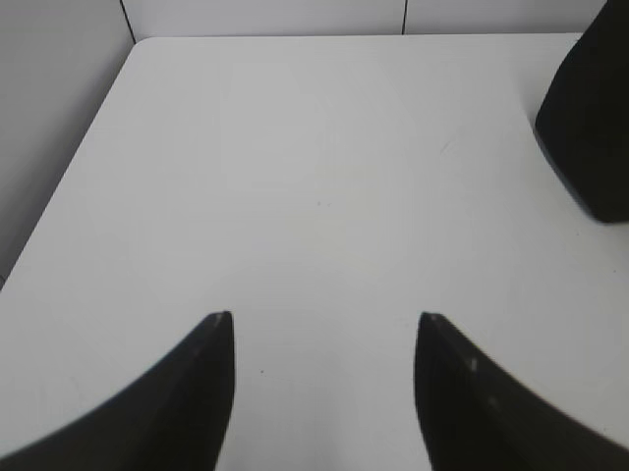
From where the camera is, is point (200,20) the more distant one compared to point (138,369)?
Yes.
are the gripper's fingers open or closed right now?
open, with a gap between
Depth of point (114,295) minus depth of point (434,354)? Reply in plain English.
by 0.283 meters
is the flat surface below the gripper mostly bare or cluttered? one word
bare
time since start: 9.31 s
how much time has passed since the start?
it's been 9.31 s since the start.
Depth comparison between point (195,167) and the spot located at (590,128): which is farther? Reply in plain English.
Probably point (195,167).
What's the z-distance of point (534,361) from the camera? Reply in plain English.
Somewhere near 0.344 meters.
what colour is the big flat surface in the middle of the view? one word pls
white
